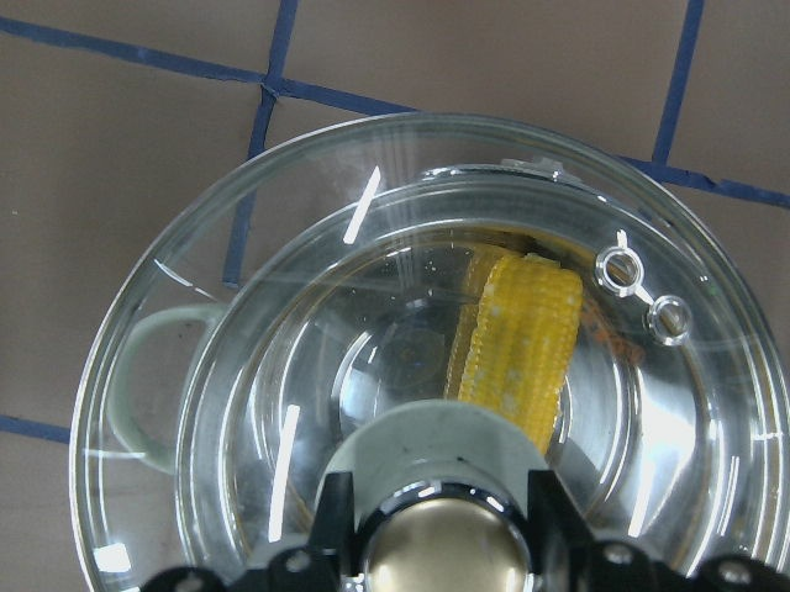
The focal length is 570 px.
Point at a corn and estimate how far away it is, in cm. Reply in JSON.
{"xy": [522, 342], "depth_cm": 26.0}
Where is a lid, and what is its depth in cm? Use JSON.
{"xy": [242, 357], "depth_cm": 21.8}
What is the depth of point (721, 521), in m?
0.196
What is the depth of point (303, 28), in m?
0.339
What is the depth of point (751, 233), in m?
0.357
